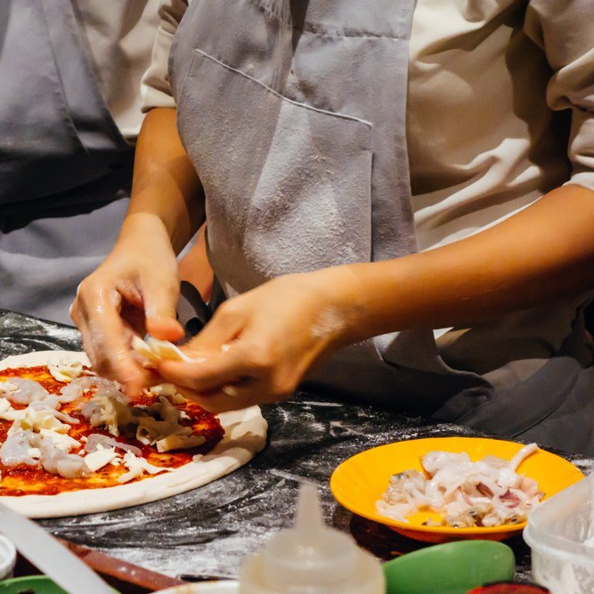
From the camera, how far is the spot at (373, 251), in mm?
1148
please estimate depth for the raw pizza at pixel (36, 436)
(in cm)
112.9
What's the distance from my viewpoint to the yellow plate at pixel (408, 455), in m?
1.048
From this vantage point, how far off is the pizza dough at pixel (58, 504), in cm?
104.4
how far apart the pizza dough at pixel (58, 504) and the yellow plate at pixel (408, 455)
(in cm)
23.5
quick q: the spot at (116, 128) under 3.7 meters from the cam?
yes
